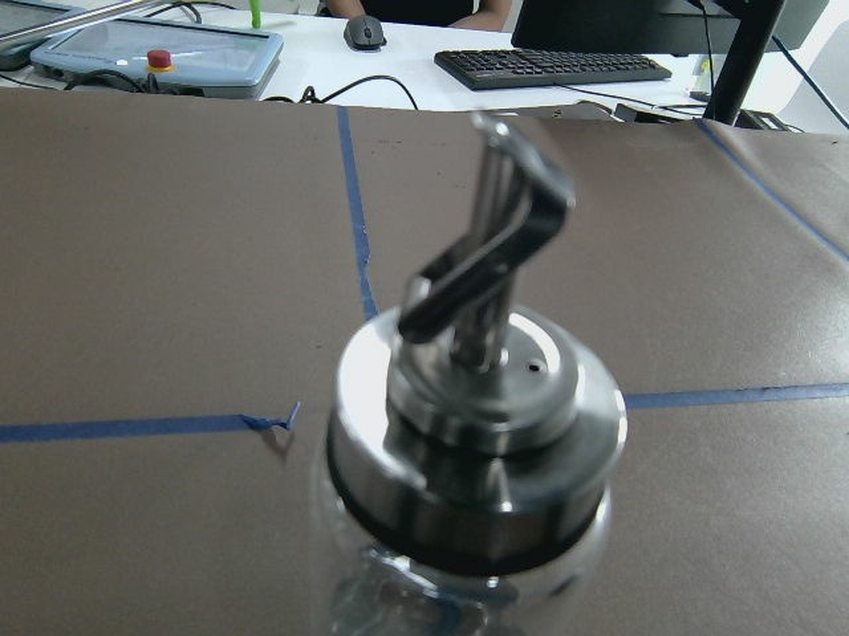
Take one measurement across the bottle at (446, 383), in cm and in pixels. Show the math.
Physical span: about 5.2 cm
Opposite edges: (340, 363), (626, 417)
Apparent span = sqrt((626 - 340)^2 + (417 - 363)^2) = 291 px
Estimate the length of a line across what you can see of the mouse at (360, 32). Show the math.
Physical span: about 6.8 cm
Opposite edges: (344, 32), (382, 32)
Apparent span = 382 - 344 = 38 px
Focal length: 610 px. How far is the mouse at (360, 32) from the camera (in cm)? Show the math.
Depth = focal length * physical span / apparent span = 610 * 6.8 / 38 = 109.2 cm
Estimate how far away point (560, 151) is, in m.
0.60
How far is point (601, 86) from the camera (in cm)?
107.8
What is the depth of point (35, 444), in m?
0.27
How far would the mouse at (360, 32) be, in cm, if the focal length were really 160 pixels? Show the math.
Depth = focal length * physical span / apparent span = 160 * 6.8 / 38 = 28.6 cm
